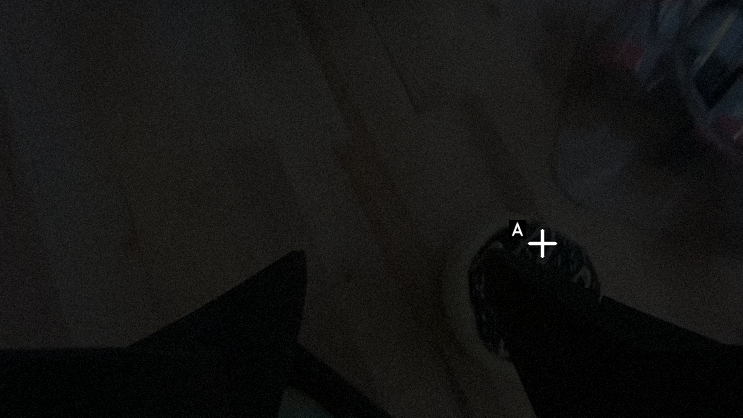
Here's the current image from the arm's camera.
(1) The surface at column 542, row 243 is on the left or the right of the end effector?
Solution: right
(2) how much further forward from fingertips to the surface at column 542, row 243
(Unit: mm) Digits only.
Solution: 77
